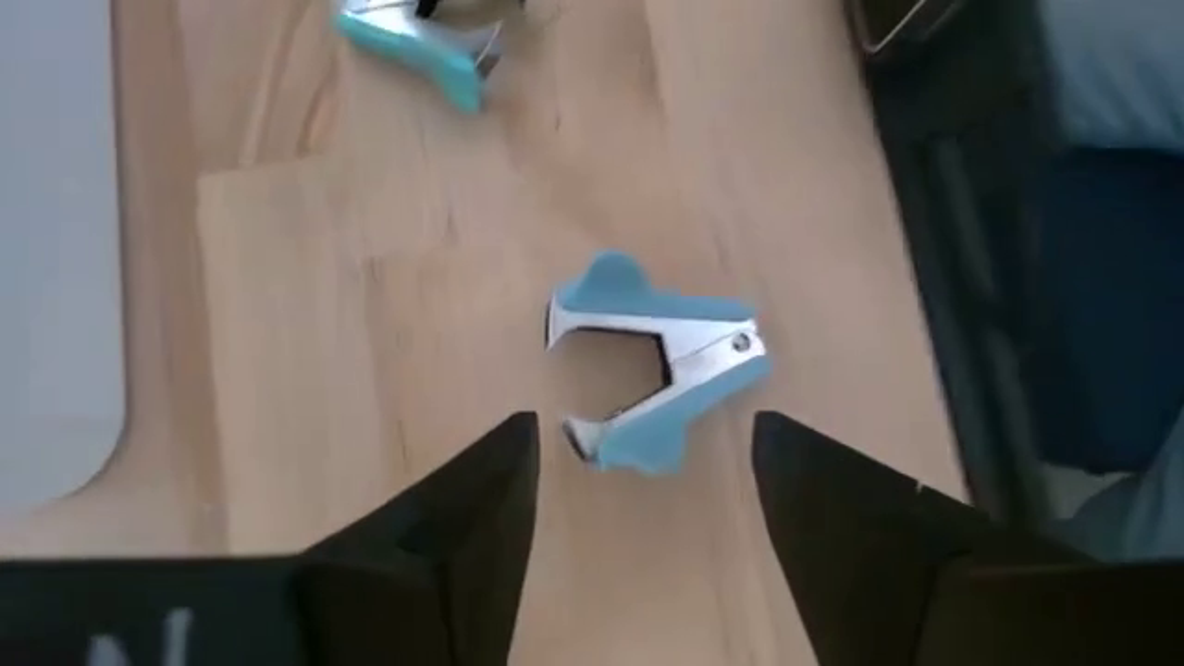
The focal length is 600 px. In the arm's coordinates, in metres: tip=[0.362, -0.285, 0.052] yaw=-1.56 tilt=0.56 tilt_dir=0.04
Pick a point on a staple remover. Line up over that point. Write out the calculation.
Staple remover: pixel (659, 367)
Spot straight below the gripper: (641, 448)
Offset right in the picture ≈ 0.005 m
Offset up in the picture ≈ 0.023 m
Picture right, in the arm's axes = (cos(yaw), sin(yaw)) = (cos(-1.56), sin(-1.56)) = (0.011, -1.000)
Picture up, in the arm's axes = (-sin(yaw), cos(yaw)) = (1.000, 0.011)
Move = offset right · picture right + offset up · picture up = 0.005 · (0.011, -1.000) + 0.023 · (1.000, 0.011) = (0.023, -0.005) m
New position = tip + move = (0.362, -0.285) + (0.023, -0.005) = (0.385, -0.290) m
Distance to move = √(0.023² + (-0.005)²) = 0.024 m
Already lined up (within 0.02 m)? 0.024 ≥ 0.02, so no
